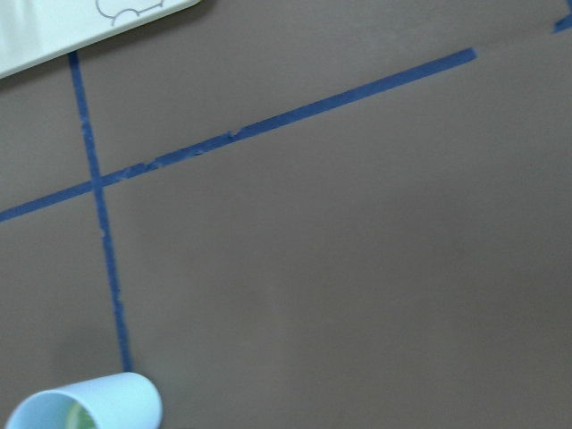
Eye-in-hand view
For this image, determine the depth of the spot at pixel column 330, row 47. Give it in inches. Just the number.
12.9
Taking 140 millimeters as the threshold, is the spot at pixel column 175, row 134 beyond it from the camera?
Yes
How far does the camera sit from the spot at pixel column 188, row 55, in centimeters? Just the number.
35.7
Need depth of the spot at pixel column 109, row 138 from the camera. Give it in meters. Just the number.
0.367
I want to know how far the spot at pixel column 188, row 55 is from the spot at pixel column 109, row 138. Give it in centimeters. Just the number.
10.1
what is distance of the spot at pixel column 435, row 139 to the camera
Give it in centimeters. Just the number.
30.4
